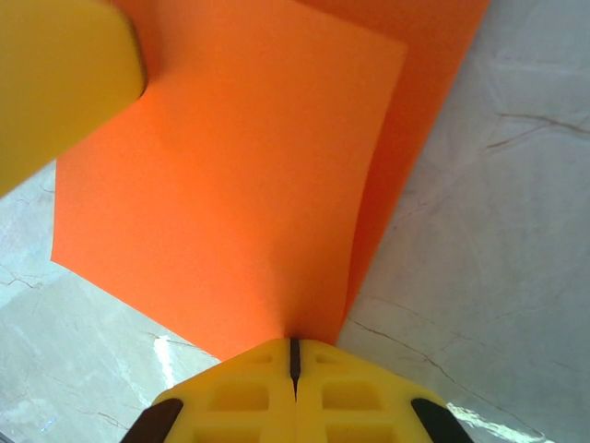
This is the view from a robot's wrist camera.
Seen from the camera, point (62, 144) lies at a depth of 0.056 metres.
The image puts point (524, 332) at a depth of 0.066 metres.
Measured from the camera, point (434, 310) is 0.073 metres away.
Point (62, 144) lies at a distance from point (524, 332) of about 0.086 metres.
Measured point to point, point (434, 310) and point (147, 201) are 0.075 metres apart.
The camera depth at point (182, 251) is 0.098 metres.
